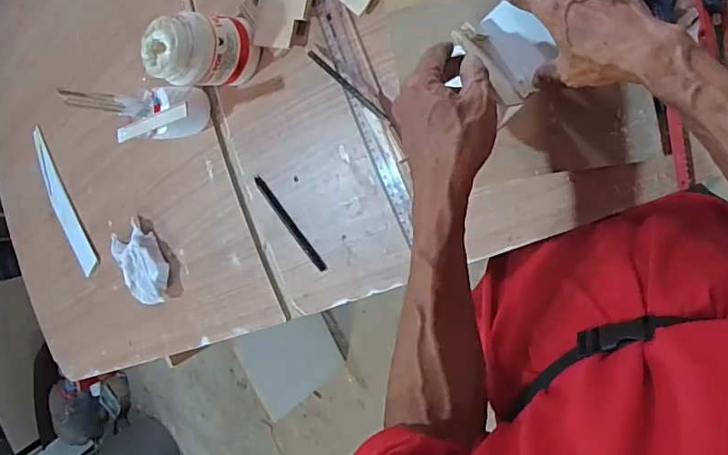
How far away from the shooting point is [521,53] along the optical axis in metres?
0.47

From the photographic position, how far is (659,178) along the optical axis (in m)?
0.45

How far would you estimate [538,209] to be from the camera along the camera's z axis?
0.52 metres

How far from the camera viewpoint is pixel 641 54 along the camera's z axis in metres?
0.33

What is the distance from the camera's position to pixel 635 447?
22.7 centimetres

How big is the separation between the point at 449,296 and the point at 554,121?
0.20 meters

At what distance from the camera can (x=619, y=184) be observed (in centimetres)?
47.2

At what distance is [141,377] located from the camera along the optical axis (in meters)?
2.24

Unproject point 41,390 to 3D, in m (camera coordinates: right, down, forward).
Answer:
(-1.595, 0.776, 2.268)

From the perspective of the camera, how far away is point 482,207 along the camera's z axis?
1.823ft

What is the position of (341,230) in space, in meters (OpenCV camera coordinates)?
(-0.026, 0.004, 0.635)

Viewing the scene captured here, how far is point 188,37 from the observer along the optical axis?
546mm

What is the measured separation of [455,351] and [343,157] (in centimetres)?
29.1

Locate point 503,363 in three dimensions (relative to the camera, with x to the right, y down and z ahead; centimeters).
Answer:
(11.1, 11.3, 44.4)
